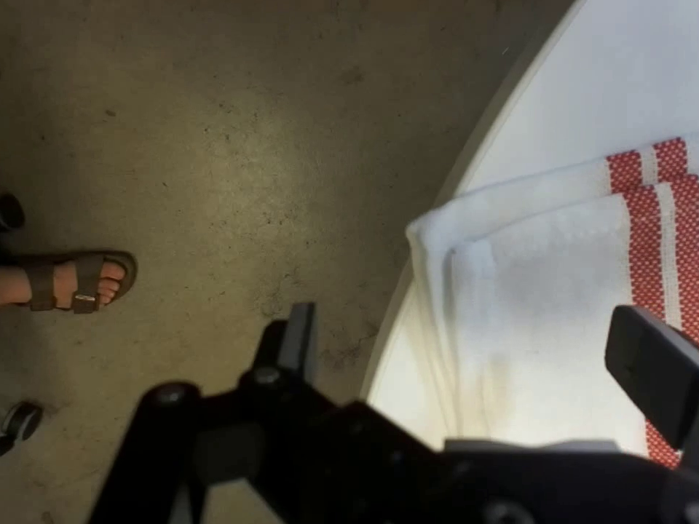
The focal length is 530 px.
1. depth from camera for pixel (230, 199)
[meters] Leave out the unit.
0.960
2. Give the depth of pixel (688, 167) relative to the camera. [meters] Leave out the unit.
0.179
3. Give me the depth of pixel (385, 197). [meters] Leave out the unit.
0.943
4. Estimate how far pixel (230, 199) lies from pixel (292, 178) in the physical scene. [meters] Leave out the unit.
0.119
5. Pixel (240, 131) vs pixel (34, 425): is the first one nearer the camera? Yes or no?
Yes
6. So how far is pixel (34, 425) from pixel (240, 131) (meters)? Leave out the unit.
0.732
7. So how far away from us is pixel (684, 320) in this picture (meters)? Leave out the unit.
0.192
